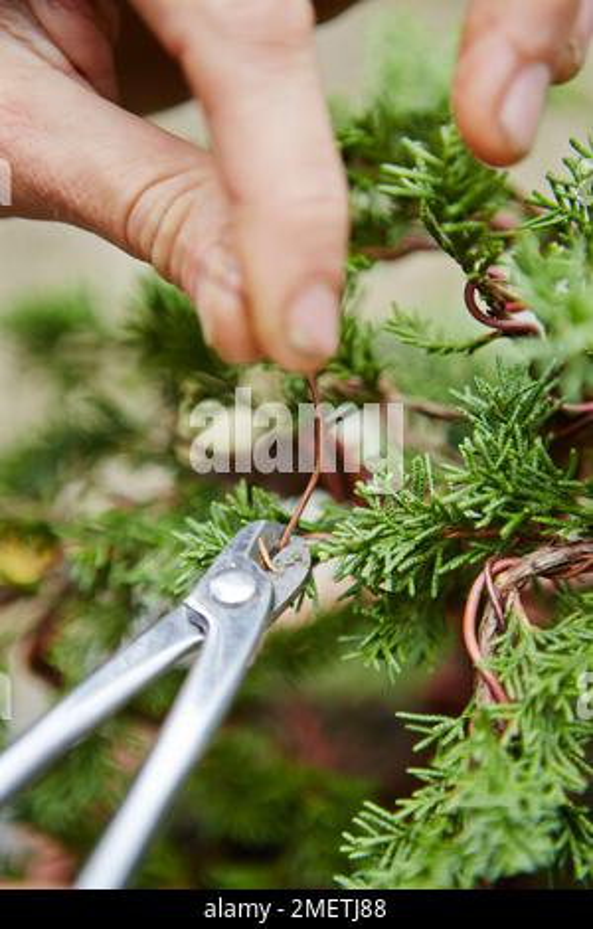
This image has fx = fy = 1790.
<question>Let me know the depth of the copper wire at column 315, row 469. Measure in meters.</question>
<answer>~0.36 m</answer>
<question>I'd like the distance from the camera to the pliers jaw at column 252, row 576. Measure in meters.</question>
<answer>~0.34 m</answer>
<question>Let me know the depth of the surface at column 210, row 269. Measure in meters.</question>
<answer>~0.32 m</answer>
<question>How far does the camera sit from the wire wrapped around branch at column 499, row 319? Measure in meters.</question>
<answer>~0.36 m</answer>
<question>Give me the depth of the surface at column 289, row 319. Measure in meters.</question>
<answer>~0.30 m</answer>
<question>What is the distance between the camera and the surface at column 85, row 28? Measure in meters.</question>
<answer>~0.39 m</answer>
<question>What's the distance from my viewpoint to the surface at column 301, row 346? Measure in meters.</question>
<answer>~0.31 m</answer>
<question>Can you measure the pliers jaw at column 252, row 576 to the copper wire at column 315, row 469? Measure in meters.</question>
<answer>~0.03 m</answer>
